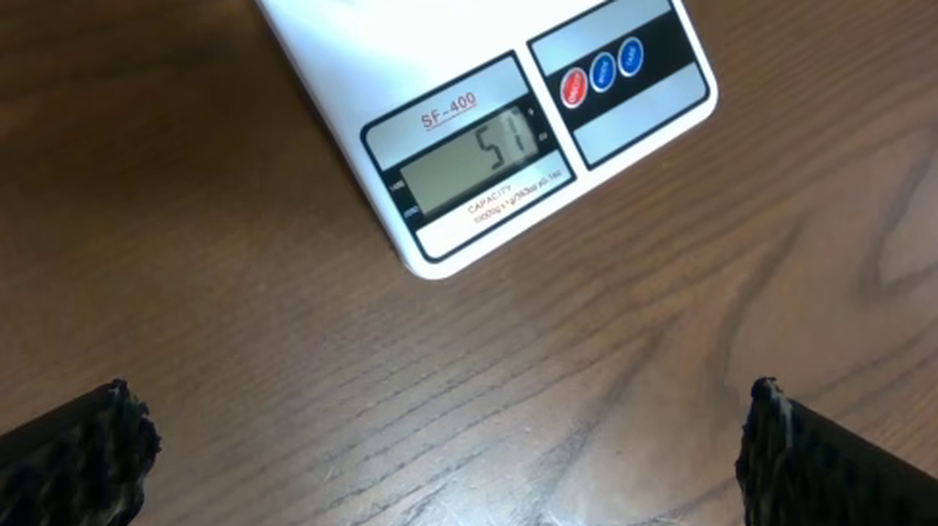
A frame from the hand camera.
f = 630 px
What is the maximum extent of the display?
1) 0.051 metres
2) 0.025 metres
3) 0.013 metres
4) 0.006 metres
1)

